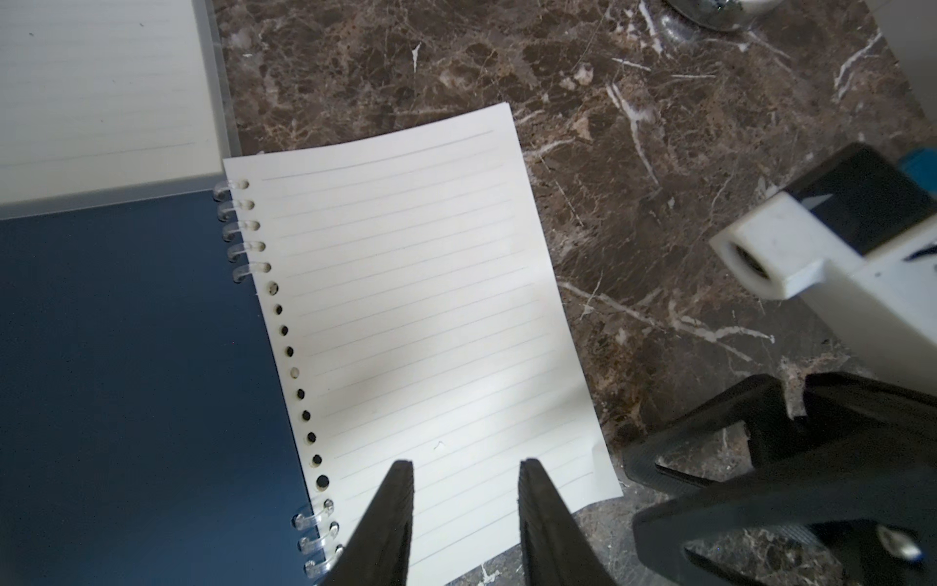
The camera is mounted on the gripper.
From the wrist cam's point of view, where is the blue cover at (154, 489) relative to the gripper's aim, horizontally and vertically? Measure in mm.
133 millimetres left, 46 millimetres down

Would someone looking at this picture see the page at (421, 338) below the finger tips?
no

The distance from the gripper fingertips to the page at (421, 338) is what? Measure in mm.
84 millimetres

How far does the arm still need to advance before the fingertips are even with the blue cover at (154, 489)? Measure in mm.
27 millimetres

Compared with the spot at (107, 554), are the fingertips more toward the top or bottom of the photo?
top

